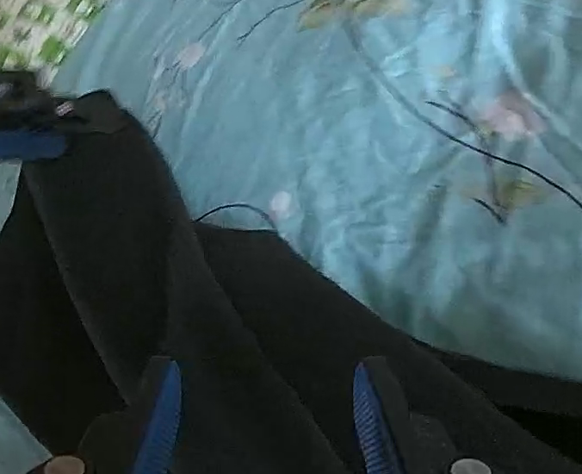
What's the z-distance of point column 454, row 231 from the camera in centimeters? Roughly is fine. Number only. 19
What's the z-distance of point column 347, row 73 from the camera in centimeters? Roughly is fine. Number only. 27
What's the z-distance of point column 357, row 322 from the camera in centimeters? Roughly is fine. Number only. 18
